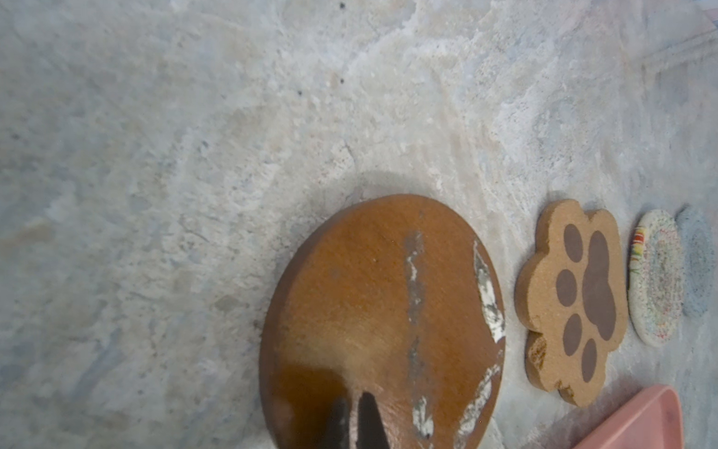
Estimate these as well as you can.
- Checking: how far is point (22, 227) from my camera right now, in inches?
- 3 in
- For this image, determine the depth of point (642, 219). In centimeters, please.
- 25 cm
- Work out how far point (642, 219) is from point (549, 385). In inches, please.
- 7 in
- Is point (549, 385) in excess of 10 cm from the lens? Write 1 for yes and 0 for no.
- 1
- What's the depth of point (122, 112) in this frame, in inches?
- 3 in
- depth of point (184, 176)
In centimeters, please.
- 8 cm
